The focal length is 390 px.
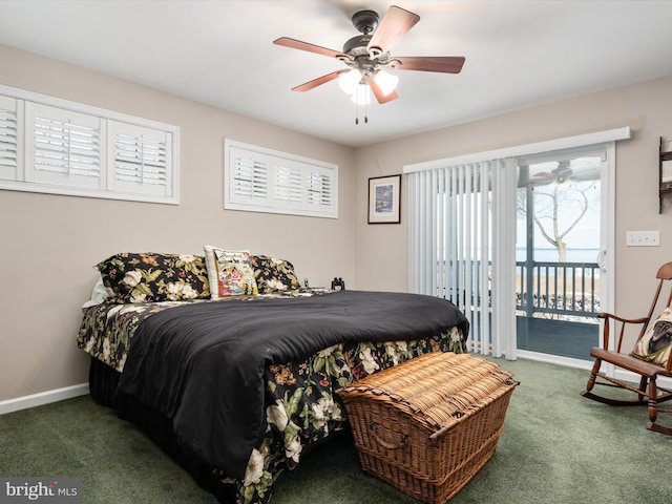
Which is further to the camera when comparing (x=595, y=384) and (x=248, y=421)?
(x=595, y=384)

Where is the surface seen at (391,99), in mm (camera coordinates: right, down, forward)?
(387, -1072, 2721)

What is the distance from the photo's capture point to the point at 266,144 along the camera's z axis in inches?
163

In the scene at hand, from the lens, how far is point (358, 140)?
15.8 feet

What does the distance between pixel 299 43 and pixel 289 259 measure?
8.54 feet

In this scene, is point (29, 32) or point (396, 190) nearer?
point (29, 32)

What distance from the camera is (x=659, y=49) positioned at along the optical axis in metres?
2.66

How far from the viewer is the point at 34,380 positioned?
2697 millimetres

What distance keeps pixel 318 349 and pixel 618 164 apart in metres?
3.15

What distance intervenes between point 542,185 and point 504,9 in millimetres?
2294

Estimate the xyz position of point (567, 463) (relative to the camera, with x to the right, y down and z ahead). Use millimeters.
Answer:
(1131, 1033, 1894)

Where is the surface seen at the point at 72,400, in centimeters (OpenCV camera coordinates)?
(-188, 106, 278)

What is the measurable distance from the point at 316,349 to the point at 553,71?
2836 millimetres

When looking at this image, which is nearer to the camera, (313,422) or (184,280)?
(313,422)

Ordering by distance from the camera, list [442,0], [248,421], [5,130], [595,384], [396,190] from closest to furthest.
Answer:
1. [248,421]
2. [442,0]
3. [5,130]
4. [595,384]
5. [396,190]

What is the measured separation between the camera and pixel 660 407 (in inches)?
103

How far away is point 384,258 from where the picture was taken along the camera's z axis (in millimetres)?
4891

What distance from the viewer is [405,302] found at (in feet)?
8.48

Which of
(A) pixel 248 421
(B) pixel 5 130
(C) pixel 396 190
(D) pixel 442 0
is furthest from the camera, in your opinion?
(C) pixel 396 190

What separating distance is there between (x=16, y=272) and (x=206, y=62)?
1958mm

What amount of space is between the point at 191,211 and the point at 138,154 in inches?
24.9

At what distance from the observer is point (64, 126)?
2814mm

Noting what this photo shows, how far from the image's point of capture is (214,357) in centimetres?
150
